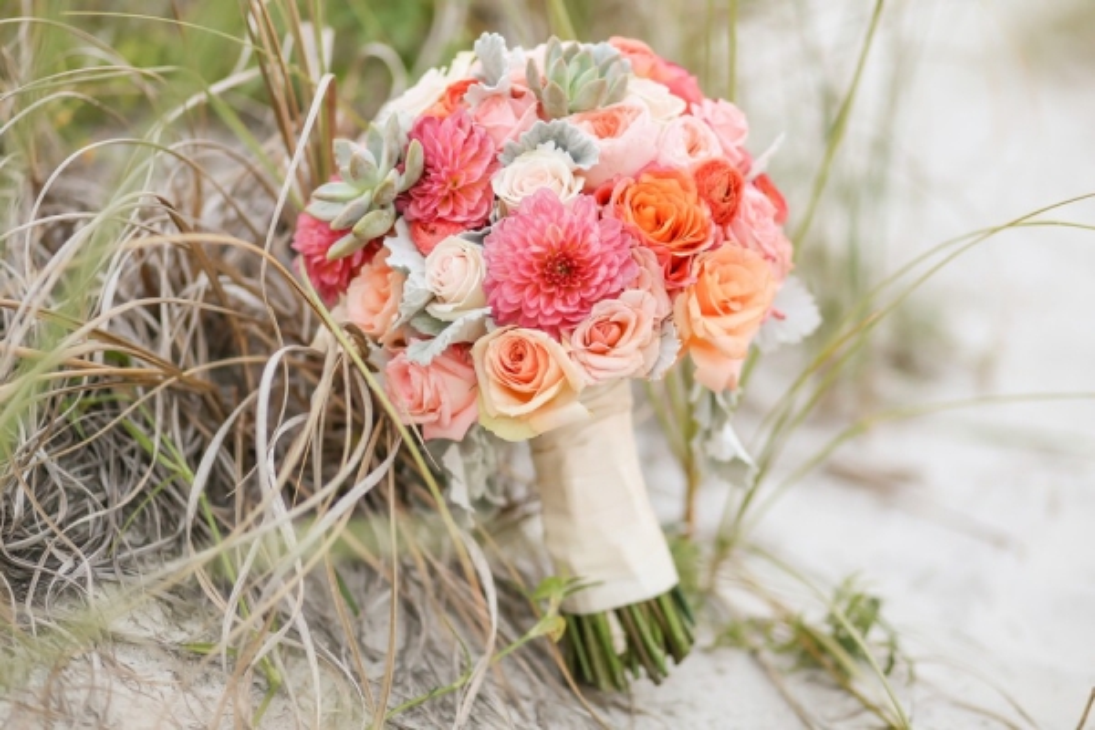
| the surface at (564, 449) depth estimate | 0.89 m |
| camera-to-peach rose at (723, 312) distance | 0.83 m |
| depth of the ivory ribbon wrap at (601, 506) | 0.89 m |
| depth at the pink dahlia at (555, 261) | 0.80 m |
| the pale green succulent at (365, 187) distance from lens | 0.83 m |
| camera range to the surface at (692, 573) | 1.05 m |
| the pale green succulent at (365, 187) to the bridal bouquet at (557, 292) straight line | 0.12 m |
| the ivory ribbon wrap at (601, 506) / the pink dahlia at (555, 261) distance | 0.16 m |
